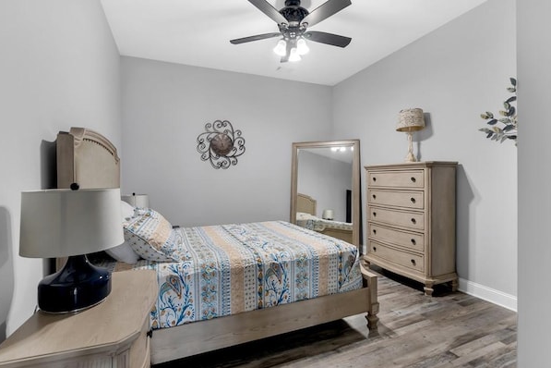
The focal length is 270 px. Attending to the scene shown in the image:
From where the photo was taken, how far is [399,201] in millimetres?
2935

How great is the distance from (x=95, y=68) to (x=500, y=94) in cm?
343

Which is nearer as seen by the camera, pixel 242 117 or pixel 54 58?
pixel 54 58

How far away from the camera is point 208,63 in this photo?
12.1ft

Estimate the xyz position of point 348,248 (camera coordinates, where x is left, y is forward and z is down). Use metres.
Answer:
(-0.56, 2.11, 0.50)

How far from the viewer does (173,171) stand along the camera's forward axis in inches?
145

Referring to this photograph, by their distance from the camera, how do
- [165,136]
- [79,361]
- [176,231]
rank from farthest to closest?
[165,136] > [176,231] > [79,361]

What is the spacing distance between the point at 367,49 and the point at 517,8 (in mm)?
3121

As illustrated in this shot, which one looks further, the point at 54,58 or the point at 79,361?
the point at 54,58

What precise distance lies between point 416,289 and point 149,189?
11.0 ft

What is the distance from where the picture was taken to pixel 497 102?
2.41 meters

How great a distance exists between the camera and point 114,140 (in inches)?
119

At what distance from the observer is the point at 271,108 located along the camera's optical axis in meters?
4.24

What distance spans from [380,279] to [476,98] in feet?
6.86

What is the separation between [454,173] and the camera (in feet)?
9.05

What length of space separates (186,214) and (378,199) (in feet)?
8.23

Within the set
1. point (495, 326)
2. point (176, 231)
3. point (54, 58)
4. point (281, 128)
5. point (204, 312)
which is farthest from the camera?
point (281, 128)

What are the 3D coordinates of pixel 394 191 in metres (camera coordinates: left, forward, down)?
(-1.31, 3.00, 0.08)

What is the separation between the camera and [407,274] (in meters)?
2.81

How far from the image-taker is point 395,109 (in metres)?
3.47

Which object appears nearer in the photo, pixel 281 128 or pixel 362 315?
pixel 362 315

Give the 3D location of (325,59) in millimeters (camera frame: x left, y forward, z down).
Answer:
(-666, 3629, -1658)

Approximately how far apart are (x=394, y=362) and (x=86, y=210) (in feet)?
6.27
